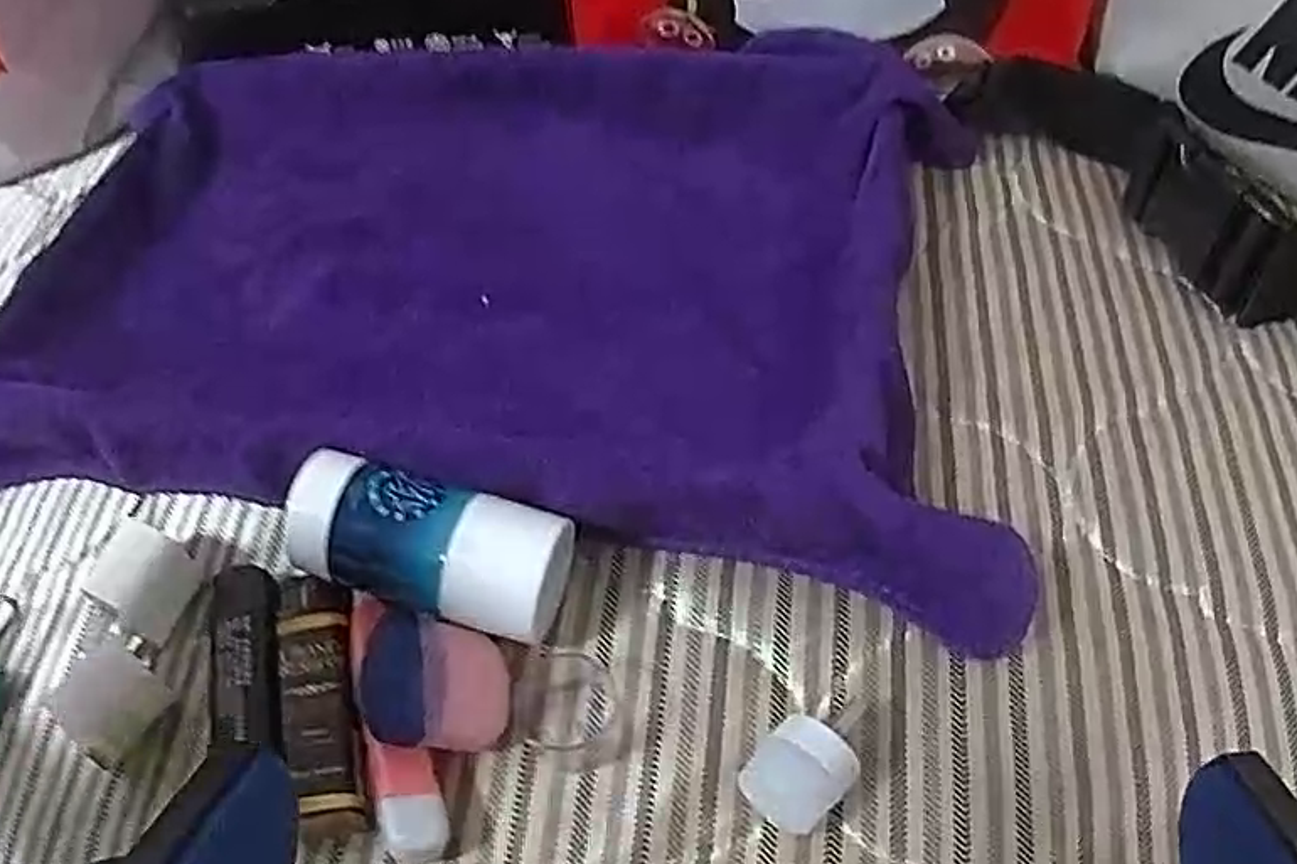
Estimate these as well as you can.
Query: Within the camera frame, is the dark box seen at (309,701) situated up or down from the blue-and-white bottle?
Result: Down
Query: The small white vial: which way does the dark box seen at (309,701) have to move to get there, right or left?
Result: Right
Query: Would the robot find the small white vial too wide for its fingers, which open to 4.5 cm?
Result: Nope
